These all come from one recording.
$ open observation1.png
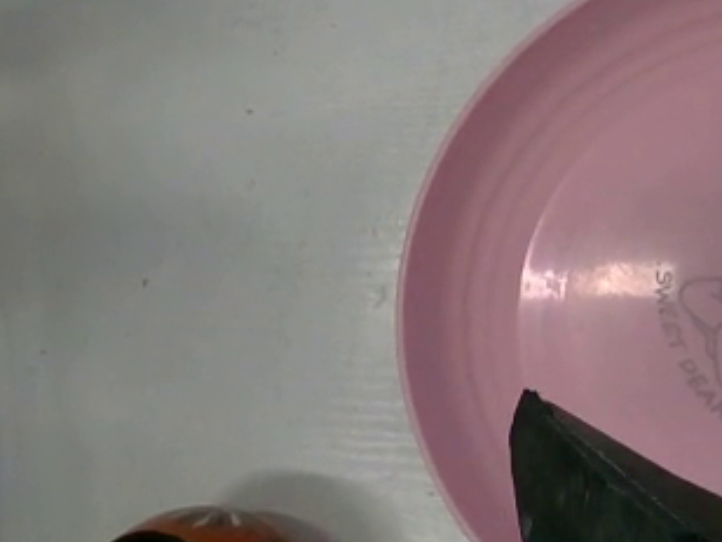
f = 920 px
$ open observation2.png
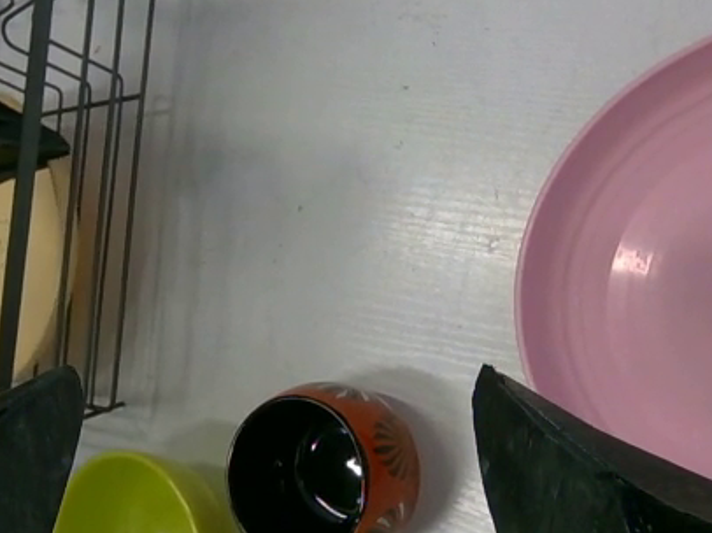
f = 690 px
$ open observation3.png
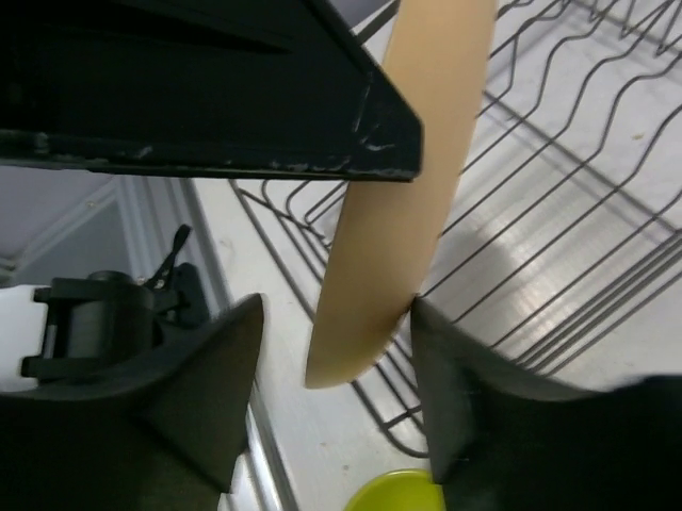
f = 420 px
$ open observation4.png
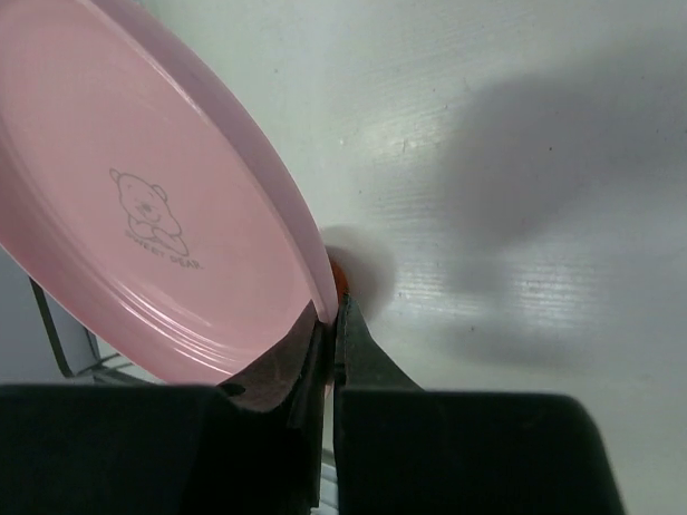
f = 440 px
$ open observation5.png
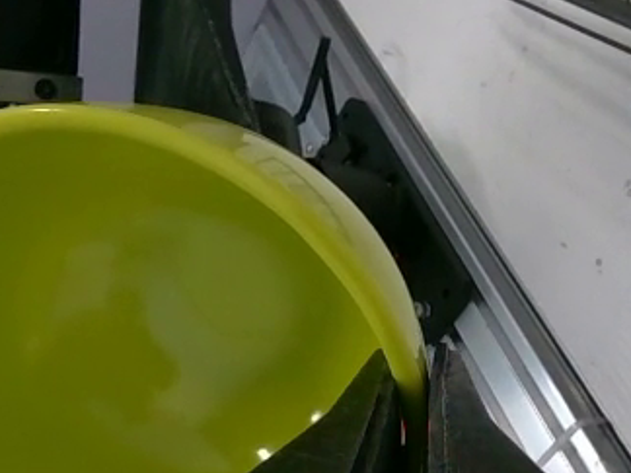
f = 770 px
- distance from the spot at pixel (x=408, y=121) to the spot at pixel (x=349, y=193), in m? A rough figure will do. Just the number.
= 0.08
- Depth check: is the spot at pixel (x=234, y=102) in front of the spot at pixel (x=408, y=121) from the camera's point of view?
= yep
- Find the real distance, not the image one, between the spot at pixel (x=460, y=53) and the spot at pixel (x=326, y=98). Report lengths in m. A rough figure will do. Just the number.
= 0.14
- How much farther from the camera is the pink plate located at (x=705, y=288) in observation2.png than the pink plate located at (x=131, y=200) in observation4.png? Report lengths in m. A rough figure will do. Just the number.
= 0.10
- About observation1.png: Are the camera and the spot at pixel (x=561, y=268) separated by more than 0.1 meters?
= yep
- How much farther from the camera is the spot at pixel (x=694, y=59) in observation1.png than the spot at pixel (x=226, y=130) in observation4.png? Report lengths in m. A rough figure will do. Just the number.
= 0.18
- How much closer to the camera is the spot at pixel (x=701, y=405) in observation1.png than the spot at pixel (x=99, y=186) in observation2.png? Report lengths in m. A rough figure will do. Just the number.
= 0.19
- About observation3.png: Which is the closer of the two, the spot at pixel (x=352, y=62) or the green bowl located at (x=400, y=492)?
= spot at pixel (x=352, y=62)
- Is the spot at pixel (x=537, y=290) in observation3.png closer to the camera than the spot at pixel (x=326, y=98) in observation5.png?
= yep
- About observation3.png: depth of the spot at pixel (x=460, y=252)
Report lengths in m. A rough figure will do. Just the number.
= 0.34
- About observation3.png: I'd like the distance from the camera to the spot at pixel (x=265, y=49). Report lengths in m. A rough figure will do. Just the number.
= 0.08
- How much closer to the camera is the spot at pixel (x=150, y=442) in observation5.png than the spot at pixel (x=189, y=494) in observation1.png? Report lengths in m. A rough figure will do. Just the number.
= 0.17
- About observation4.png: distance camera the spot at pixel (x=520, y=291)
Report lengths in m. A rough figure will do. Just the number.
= 0.27
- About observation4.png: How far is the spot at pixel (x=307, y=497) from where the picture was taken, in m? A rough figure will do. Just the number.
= 0.08
